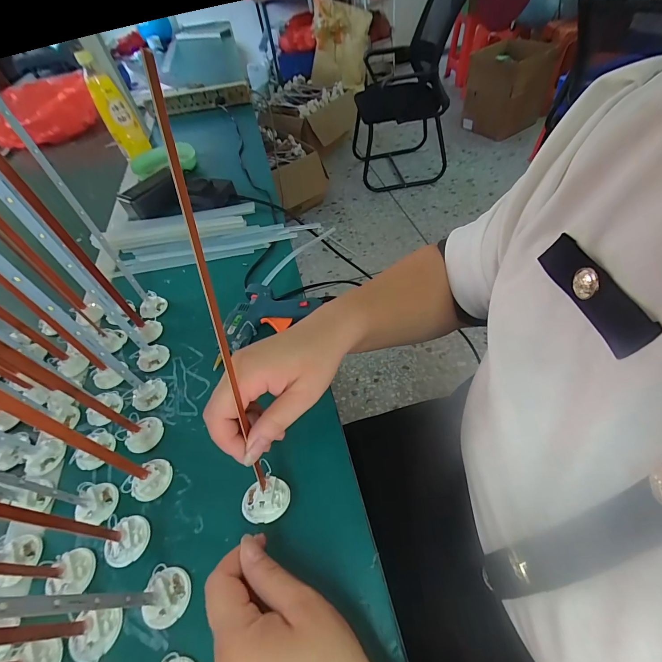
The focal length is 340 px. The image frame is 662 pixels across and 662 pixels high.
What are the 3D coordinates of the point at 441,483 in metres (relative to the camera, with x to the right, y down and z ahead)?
(0.198, 0.271, 0.598)

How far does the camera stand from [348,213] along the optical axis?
1826 mm

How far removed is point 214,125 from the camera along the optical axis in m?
0.82

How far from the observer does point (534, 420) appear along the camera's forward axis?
18.4cm

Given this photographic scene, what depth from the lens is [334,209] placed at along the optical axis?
72.64 inches

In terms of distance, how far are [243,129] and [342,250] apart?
90.2 centimetres

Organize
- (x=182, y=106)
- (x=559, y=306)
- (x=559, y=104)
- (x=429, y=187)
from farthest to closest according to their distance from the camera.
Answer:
(x=429, y=187) > (x=559, y=104) > (x=182, y=106) > (x=559, y=306)

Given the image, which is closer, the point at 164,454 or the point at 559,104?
the point at 164,454

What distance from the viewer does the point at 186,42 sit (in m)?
1.31

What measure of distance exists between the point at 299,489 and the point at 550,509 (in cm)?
22.1

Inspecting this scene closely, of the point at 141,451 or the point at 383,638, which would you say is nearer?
the point at 383,638

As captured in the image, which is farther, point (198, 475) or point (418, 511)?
point (418, 511)

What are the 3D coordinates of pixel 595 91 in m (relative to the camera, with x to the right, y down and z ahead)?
(0.170, -0.153, 0.207)

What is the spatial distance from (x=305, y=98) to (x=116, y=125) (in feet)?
4.64

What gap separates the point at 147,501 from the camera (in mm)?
334

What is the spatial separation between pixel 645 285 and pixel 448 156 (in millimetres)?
2130

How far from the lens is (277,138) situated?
1.69 metres

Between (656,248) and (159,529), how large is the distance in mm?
422

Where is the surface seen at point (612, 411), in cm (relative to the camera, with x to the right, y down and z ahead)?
(13.6, 3.9, 15.8)

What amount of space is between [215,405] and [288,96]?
1990 millimetres

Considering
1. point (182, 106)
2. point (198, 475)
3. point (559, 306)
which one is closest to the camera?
point (559, 306)

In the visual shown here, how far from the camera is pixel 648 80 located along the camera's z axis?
189mm

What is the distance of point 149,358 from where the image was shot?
42.7cm
